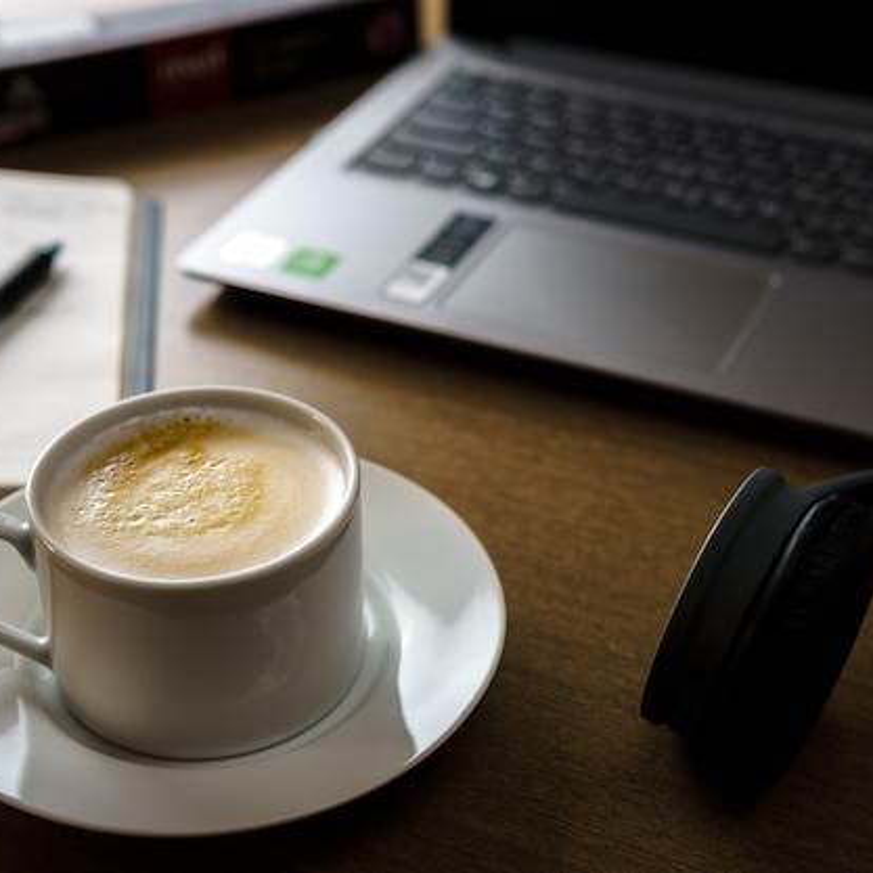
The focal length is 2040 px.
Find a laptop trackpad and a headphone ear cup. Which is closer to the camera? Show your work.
Laptop trackpad: pixel (612, 300), depth ~ 68.6 cm
Headphone ear cup: pixel (796, 637), depth ~ 48.3 cm
Comparison: 48.3 < 68.6
Closer to the camera: headphone ear cup
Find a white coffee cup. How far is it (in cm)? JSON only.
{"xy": [164, 585], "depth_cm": 47.4}
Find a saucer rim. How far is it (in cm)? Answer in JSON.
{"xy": [338, 721], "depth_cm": 51.3}
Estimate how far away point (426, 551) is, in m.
0.564
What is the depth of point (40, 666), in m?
0.527
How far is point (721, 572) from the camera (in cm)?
48.8
